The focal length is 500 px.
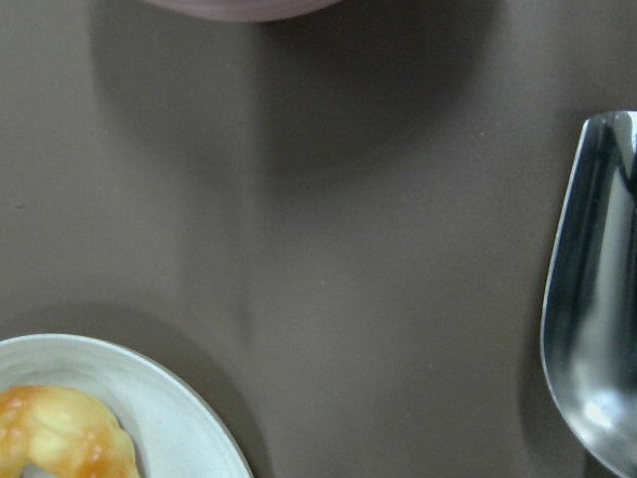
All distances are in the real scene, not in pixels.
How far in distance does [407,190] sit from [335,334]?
7.6 cm

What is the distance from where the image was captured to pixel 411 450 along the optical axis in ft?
0.768

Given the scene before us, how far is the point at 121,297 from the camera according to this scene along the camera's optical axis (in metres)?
0.261

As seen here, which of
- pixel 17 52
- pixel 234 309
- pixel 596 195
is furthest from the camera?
pixel 17 52

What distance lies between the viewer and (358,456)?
23.8 centimetres

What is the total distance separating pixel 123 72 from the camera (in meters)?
0.260

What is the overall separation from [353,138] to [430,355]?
0.355ft

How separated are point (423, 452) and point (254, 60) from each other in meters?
0.205

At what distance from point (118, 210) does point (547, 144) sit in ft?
0.697

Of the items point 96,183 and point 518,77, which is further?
point 96,183

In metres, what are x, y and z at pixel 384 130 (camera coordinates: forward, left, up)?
(0.237, -0.031, 0.052)

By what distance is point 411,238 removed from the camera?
0.235 m

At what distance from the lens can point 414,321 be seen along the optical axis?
0.234 meters

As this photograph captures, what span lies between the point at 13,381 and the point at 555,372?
0.261 metres

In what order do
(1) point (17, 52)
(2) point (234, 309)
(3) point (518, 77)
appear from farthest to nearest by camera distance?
(1) point (17, 52) > (2) point (234, 309) > (3) point (518, 77)

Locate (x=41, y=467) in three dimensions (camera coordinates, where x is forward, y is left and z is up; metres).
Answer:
(0.242, 0.134, -0.111)

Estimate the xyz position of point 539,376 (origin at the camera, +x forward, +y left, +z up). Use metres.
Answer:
(0.225, -0.098, -0.061)

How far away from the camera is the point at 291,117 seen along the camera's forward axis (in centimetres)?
24.5

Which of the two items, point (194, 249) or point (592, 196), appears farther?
point (194, 249)

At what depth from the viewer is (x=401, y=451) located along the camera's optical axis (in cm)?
23.5

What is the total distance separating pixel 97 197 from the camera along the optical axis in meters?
0.263

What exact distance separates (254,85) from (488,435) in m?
0.199

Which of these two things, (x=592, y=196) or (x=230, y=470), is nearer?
(x=592, y=196)
